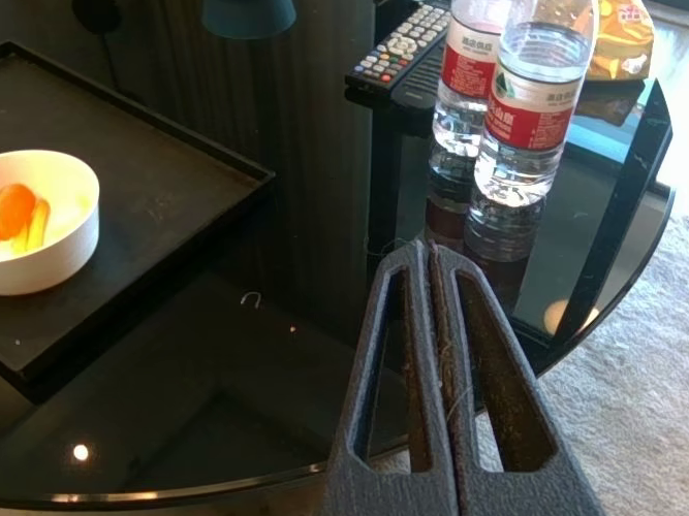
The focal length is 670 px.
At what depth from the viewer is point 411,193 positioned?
0.562 metres

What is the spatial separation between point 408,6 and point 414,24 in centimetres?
8.6

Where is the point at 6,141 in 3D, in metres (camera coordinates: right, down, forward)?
(-0.296, -0.101, 0.602)

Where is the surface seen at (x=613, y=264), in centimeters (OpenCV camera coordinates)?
(21.2, 0.6, 51.2)

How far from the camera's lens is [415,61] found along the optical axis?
682 millimetres

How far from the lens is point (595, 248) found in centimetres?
51.4

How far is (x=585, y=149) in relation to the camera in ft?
2.017

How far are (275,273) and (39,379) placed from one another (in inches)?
6.79

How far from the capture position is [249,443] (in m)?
0.401

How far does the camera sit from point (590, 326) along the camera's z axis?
47.1 centimetres

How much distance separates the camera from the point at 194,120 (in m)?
0.636

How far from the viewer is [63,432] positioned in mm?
407

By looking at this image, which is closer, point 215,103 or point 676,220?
point 215,103

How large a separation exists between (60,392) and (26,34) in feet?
1.605

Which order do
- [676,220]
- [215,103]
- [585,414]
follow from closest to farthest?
[215,103] → [585,414] → [676,220]

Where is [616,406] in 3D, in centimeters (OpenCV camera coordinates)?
(38.5, 21.0, 91.0)

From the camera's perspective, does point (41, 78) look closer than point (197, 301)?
No

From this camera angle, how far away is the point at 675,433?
0.877 m

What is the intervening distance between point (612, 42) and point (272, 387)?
49.9cm

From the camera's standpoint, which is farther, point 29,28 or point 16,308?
point 29,28

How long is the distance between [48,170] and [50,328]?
0.424 feet

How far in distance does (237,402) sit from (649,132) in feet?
1.508

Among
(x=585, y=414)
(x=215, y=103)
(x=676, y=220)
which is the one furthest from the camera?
(x=676, y=220)
